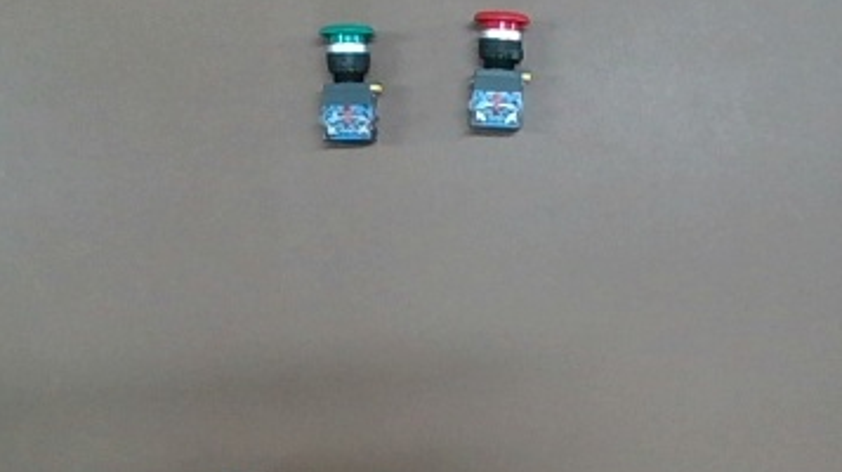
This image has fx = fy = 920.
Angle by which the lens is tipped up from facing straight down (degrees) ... 6
